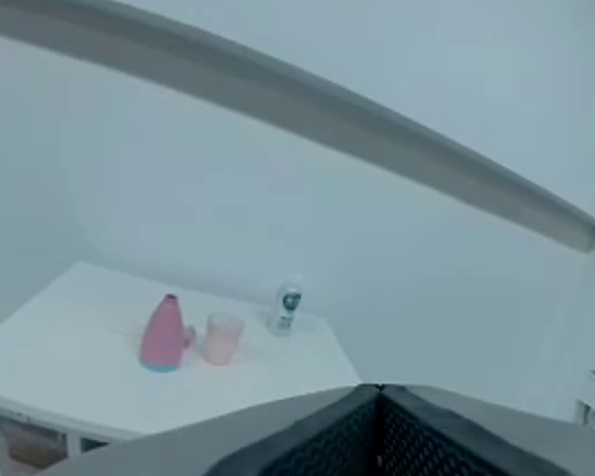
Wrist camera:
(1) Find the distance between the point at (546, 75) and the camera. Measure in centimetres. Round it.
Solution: 97 cm.
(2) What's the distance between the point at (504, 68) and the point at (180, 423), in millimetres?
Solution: 1342 mm.
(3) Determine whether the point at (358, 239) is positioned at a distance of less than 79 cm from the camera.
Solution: No.
